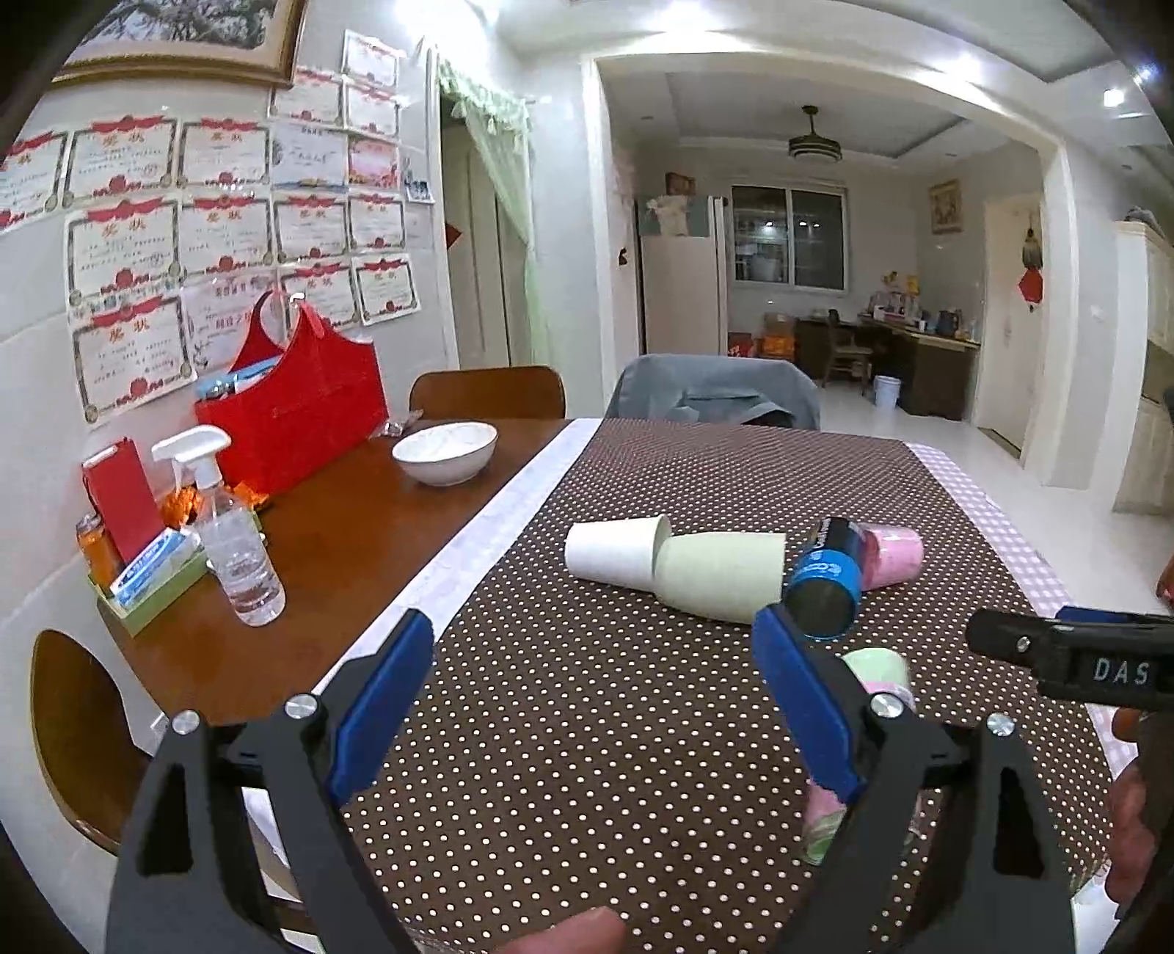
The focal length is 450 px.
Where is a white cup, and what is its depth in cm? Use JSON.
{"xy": [605, 551], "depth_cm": 39.5}
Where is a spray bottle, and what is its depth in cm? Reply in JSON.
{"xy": [226, 525], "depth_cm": 34.1}
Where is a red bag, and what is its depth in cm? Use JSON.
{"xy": [320, 402], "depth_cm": 74.5}
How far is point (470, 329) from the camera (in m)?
2.285
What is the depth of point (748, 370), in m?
1.002
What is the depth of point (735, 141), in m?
3.372
